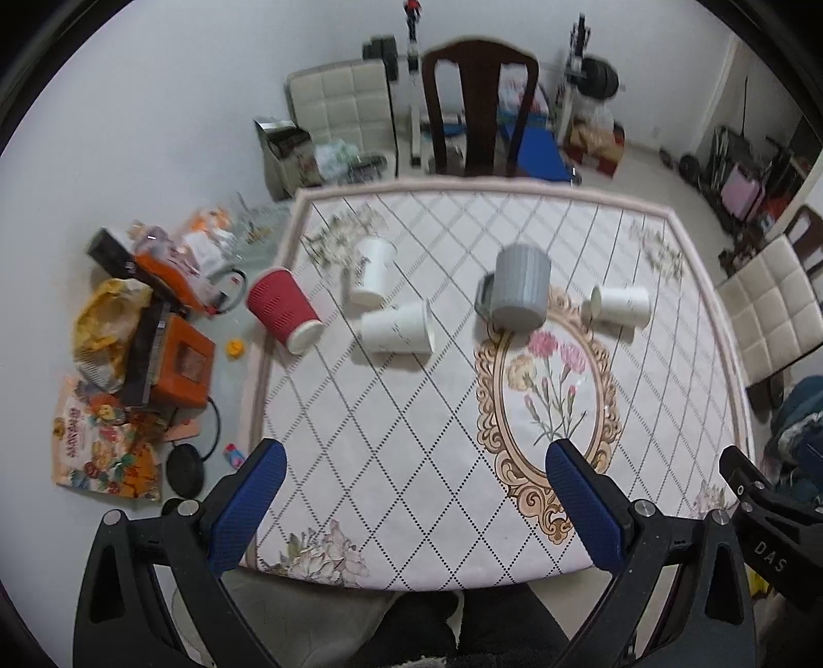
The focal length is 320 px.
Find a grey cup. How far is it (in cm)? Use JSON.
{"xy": [513, 295], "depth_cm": 39.5}
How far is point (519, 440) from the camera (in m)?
0.390
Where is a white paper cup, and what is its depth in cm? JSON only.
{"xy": [404, 328], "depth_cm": 39.6}
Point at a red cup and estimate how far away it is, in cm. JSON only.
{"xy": [278, 302], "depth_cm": 41.1}
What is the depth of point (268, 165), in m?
0.892
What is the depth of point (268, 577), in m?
0.485
